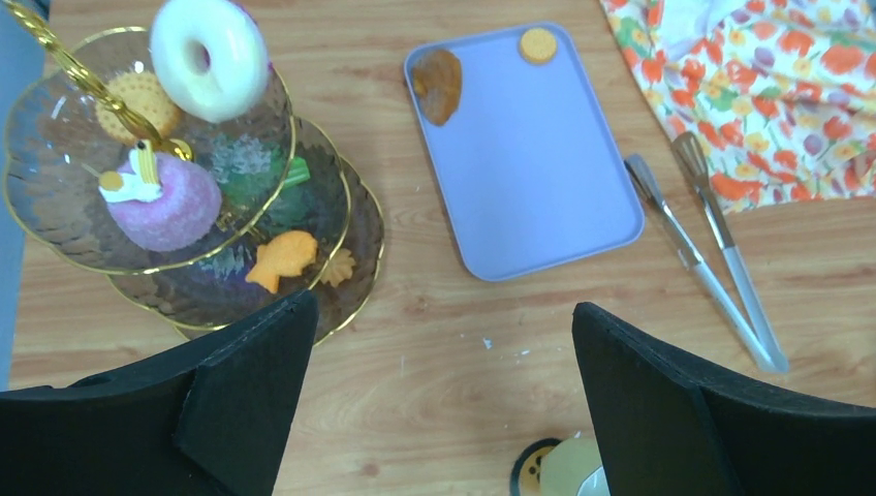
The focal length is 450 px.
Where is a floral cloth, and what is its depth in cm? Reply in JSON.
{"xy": [768, 88], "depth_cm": 56.6}
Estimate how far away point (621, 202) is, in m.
0.528
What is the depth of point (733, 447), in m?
0.066
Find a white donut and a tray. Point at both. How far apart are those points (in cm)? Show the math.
White donut: pixel (214, 83), depth ≈ 24.8 cm
Tray: pixel (542, 204), depth ≈ 52.1 cm
Difference across the image ≈ 24.6 cm
Depth difference = 52.1 - 24.8 = 27.3 cm
Total distance = √(difference across the image² + depth difference²) = √(24.6² + 27.3²) = 36.7 cm
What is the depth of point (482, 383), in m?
0.468
